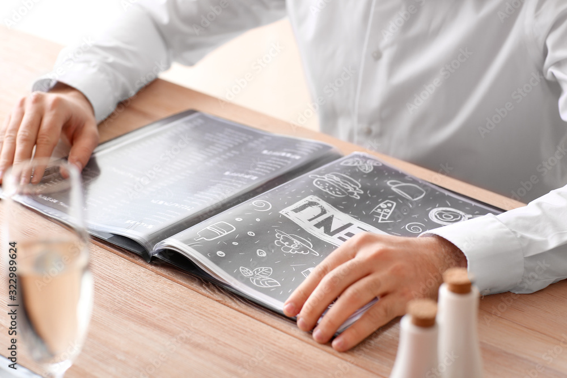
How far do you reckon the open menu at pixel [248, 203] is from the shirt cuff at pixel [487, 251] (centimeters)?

Looks like 23.3 centimeters.

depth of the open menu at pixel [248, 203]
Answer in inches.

Depth: 32.2 inches.

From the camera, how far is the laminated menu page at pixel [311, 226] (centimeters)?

I'd estimate 79.3 centimeters.

